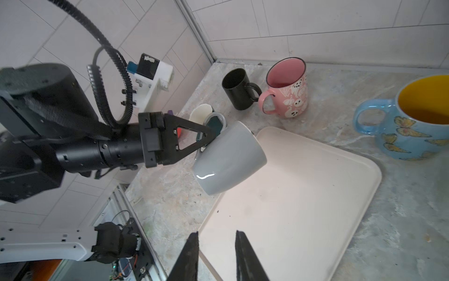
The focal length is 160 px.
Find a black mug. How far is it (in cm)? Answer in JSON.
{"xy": [240, 101], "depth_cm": 52.4}
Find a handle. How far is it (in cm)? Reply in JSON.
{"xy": [382, 104], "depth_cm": 26.2}
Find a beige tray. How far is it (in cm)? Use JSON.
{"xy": [298, 206], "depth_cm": 35.0}
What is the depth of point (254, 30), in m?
0.54
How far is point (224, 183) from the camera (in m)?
0.24
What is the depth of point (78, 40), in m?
0.51
